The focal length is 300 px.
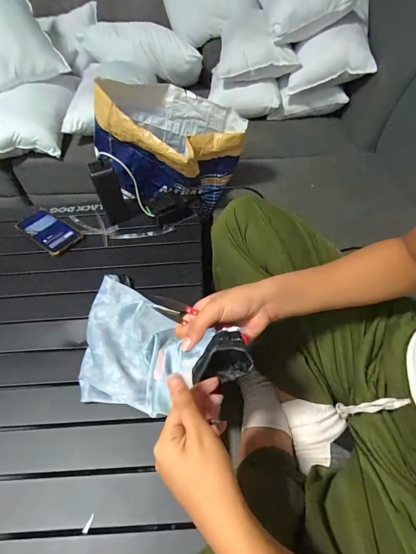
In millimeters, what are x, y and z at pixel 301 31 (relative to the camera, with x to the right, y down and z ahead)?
(277, -728, 879)

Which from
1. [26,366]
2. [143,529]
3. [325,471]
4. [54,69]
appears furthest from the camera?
[54,69]

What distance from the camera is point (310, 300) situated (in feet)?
1.151

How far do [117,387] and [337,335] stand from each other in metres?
0.340

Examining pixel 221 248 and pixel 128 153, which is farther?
pixel 128 153

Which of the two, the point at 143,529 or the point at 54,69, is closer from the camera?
the point at 143,529

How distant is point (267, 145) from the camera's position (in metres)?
1.135

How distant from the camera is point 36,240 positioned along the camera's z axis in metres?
0.650

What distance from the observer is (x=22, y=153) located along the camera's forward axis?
3.142 feet

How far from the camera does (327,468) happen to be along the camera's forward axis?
0.396 m

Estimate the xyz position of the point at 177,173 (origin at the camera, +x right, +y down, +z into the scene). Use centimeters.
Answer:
(-6.9, -23.7, 67.8)

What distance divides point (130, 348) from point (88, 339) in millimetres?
67

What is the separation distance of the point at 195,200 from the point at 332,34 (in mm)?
693

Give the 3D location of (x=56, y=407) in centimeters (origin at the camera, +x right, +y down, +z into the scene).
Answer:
(-22.1, 19.0, 43.3)

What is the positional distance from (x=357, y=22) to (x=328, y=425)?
3.614 feet

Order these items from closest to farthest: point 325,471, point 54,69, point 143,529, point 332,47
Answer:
1. point 143,529
2. point 325,471
3. point 332,47
4. point 54,69

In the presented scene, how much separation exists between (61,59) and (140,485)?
1.275m

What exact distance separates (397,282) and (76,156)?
3.391ft

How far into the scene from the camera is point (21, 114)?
3.082 feet

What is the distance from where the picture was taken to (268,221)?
0.446m

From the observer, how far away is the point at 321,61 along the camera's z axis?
0.915 m

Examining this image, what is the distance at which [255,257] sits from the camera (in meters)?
0.443

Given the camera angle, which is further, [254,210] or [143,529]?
[254,210]
